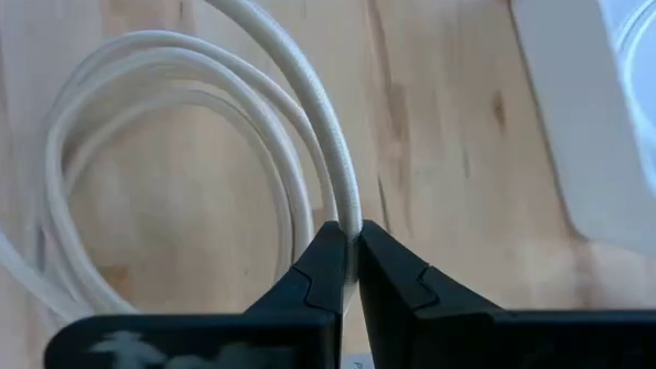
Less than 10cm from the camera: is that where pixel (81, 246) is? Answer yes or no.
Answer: No
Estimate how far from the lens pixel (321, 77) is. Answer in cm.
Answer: 19.7cm
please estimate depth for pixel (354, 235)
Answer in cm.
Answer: 9.9cm
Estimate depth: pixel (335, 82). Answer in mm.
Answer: 198mm
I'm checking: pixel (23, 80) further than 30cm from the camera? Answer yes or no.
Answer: No
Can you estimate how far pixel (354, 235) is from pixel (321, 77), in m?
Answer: 0.123m
